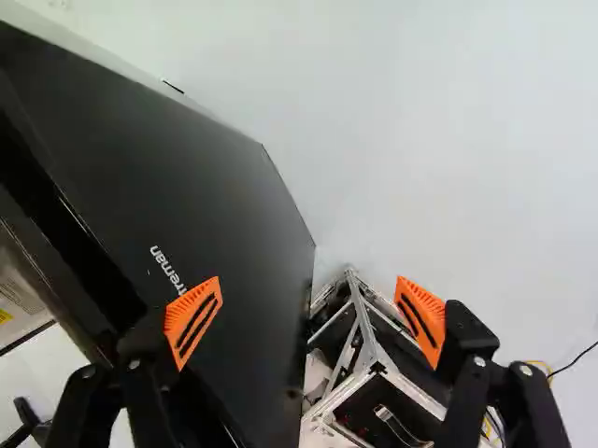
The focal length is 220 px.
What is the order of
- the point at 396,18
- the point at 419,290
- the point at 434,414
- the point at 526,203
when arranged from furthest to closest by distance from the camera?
the point at 526,203 > the point at 396,18 > the point at 434,414 > the point at 419,290

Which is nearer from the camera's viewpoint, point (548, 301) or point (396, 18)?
point (396, 18)

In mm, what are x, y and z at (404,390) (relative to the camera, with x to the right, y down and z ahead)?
(192, 315, 443)

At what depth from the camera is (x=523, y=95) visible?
30.26 inches

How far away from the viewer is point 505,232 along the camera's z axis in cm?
88.9

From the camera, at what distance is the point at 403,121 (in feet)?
2.671

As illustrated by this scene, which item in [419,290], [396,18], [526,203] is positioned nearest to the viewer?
[419,290]

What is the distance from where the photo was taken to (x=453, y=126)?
808 mm

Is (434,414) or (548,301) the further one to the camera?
(548,301)

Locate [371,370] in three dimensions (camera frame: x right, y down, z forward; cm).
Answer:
(12.1, 26.3, 42.7)

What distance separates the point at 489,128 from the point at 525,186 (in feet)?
0.887

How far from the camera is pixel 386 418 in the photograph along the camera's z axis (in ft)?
1.593

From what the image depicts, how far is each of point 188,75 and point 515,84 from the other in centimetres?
118.0

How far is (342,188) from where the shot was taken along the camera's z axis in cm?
88.3

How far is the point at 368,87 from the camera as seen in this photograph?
2.603ft

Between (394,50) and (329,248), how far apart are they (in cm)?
75.1

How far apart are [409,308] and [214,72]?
3.309ft

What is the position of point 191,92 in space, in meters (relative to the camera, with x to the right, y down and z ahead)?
(-0.444, -0.534, 0.836)

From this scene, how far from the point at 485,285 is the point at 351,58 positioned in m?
1.046

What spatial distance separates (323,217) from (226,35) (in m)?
0.741

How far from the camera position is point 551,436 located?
0.244 ft

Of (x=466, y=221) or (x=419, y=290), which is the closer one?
(x=419, y=290)

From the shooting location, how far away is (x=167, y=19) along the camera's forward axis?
77.4 centimetres
